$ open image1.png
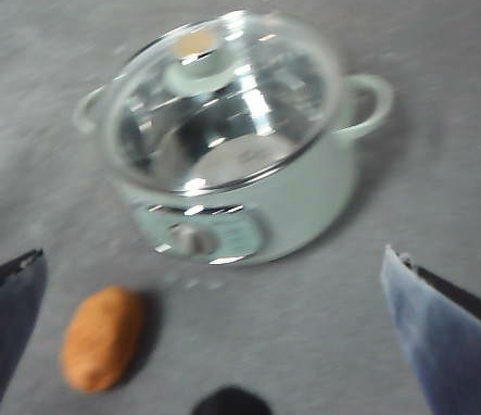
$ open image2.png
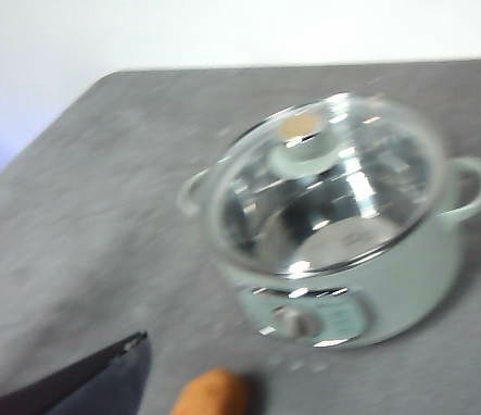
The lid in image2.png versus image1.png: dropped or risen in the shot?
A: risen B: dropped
B
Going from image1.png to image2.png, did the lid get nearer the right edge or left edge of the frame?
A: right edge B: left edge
A
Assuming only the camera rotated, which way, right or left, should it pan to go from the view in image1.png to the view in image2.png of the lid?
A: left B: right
A
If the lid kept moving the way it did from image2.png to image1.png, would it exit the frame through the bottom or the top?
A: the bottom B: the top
B
